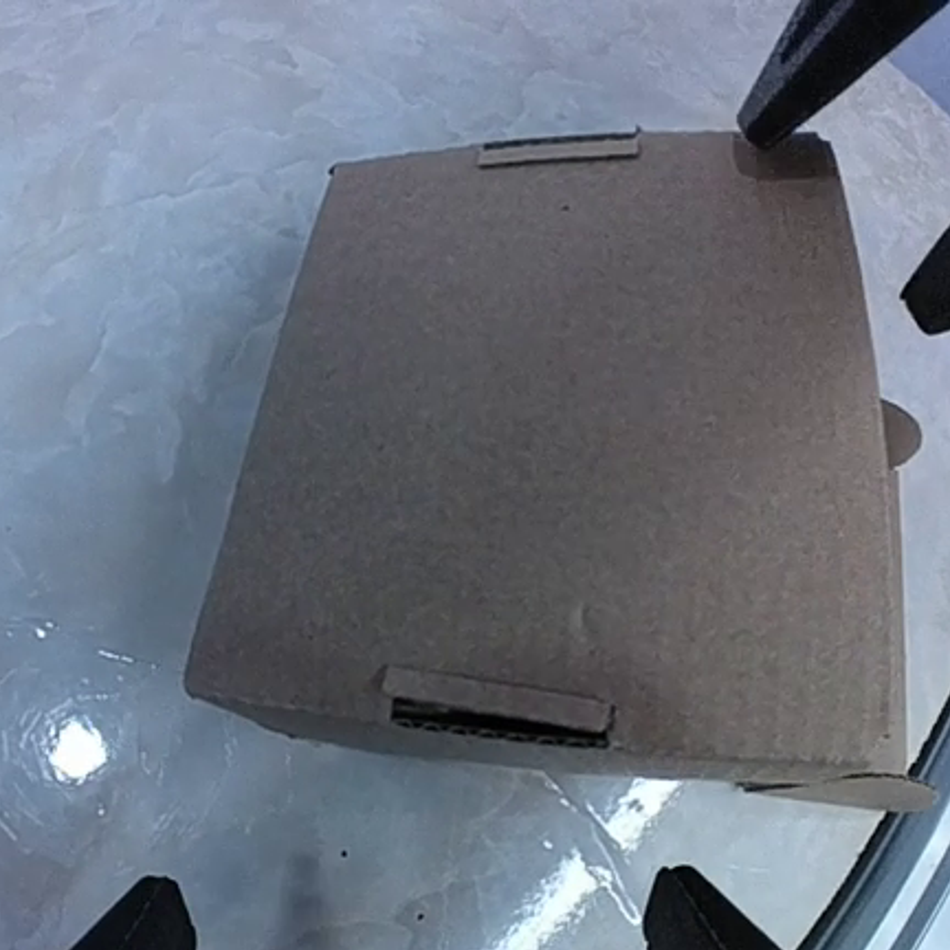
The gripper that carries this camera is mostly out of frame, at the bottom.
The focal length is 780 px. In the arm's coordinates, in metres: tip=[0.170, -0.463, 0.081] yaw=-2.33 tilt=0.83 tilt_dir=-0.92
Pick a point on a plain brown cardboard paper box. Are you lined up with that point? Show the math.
Plain brown cardboard paper box: at (564, 517)
Going straight down, the gripper lands at: (358, 873)
Gap right in the image ≈ 0.020 m
Gap up in the image ≈ 0.052 m
Image right, in the arm's axes = (cos(yaw), sin(yaw)) = (cos(-2.33), sin(-2.33)) = (-0.688, -0.725)
Image up, in the arm's axes = (-sin(yaw), cos(yaw)) = (0.725, -0.688)
Move = gap right × image right + gap up × image up = 0.020 × (-0.688, -0.725) + 0.052 × (0.725, -0.688) = (0.024, -0.050) m
New position = tip + move = (0.170, -0.463) + (0.024, -0.050) = (0.194, -0.513) m
Distance to move = √(0.024² + (-0.050)²) = 0.055 m
Lined up (within 0.02 m)? 0.055 ≥ 0.02, so no
